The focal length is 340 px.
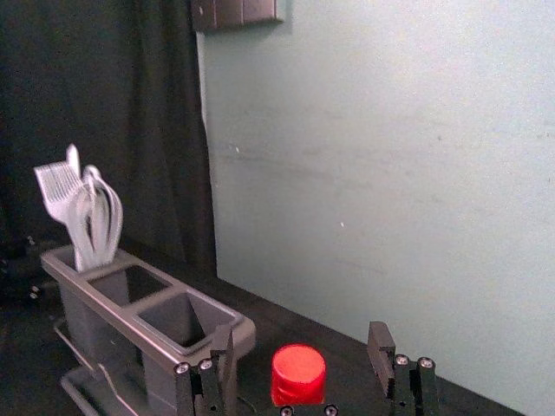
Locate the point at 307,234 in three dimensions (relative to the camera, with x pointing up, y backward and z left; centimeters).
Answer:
(-6.3, -83.4, -7.4)

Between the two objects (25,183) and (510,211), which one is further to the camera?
(25,183)

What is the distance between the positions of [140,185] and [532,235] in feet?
2.91

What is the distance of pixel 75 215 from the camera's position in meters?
0.31

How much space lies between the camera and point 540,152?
524 mm

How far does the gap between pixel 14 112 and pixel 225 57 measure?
0.48 meters

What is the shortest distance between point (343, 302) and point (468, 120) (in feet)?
1.57

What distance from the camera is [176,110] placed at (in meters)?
0.91

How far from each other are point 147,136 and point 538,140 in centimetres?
84.3

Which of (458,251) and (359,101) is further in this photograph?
(359,101)

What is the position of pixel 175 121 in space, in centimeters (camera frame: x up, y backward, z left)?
(23.4, -91.5, 27.2)

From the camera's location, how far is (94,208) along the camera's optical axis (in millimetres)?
314

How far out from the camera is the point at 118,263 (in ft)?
1.03

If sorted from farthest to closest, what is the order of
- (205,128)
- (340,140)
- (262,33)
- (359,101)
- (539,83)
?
(205,128) → (262,33) → (340,140) → (359,101) → (539,83)

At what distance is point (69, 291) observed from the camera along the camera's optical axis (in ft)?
1.04

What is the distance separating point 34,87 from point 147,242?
0.47 metres

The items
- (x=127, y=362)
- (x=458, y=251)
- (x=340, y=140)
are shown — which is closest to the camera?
(x=127, y=362)

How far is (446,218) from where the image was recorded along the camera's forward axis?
63.1cm

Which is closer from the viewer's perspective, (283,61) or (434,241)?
(434,241)

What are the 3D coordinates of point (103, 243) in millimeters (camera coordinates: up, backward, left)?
(-33, -321, 164)

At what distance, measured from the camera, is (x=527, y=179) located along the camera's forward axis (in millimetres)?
542

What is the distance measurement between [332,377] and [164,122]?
0.76 m

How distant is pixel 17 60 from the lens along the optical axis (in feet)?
2.27
